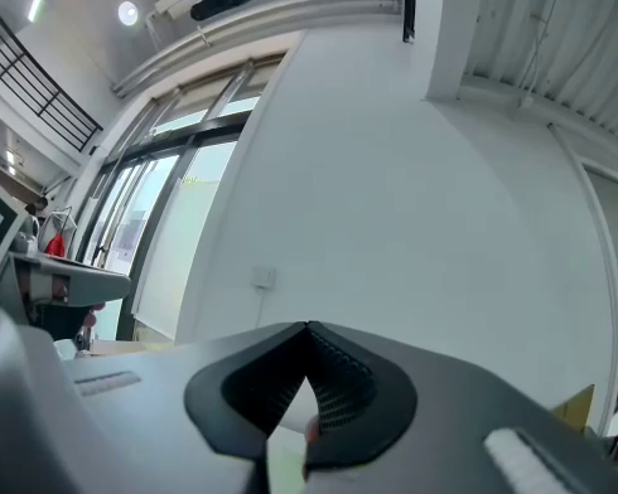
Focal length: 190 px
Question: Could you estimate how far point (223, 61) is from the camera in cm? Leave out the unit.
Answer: 226.9

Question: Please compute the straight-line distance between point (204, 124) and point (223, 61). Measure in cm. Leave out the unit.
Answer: 207.4

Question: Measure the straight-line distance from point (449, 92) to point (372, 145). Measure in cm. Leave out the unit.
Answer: 70.2

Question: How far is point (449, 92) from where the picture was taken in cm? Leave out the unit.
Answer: 78.4

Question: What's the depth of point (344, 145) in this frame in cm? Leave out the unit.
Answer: 86.7

